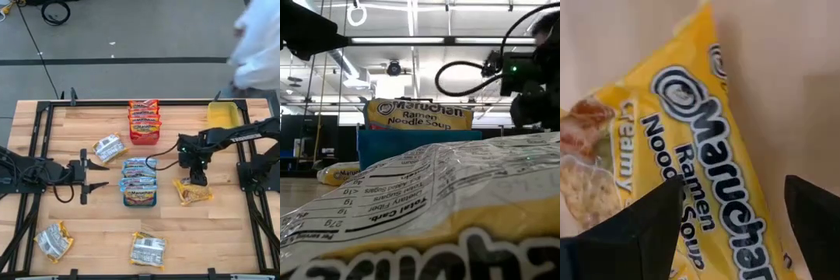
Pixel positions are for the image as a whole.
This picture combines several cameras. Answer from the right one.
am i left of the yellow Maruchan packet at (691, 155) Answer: no
